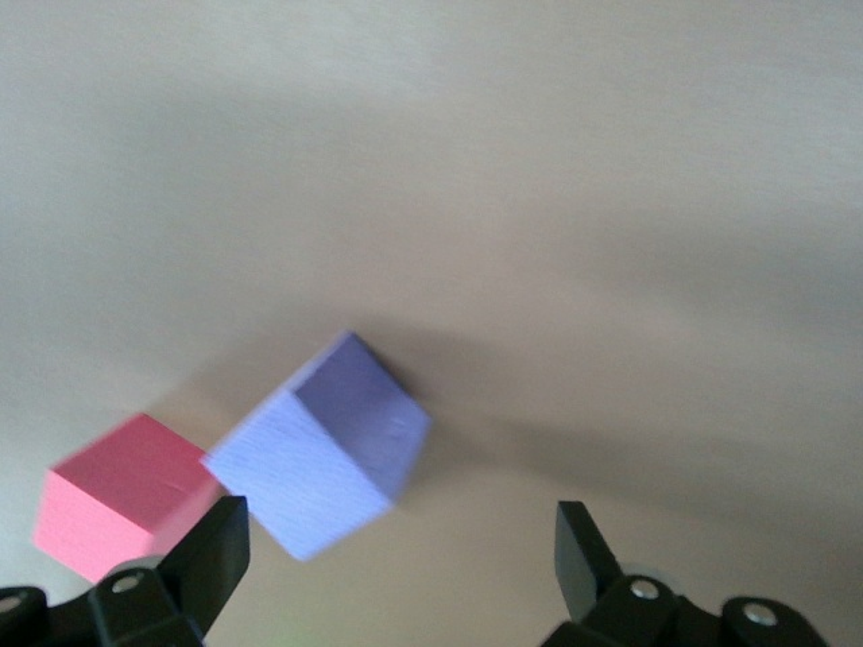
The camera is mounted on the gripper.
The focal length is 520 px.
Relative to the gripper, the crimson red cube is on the left.
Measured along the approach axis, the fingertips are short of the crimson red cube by 9.1 centimeters.
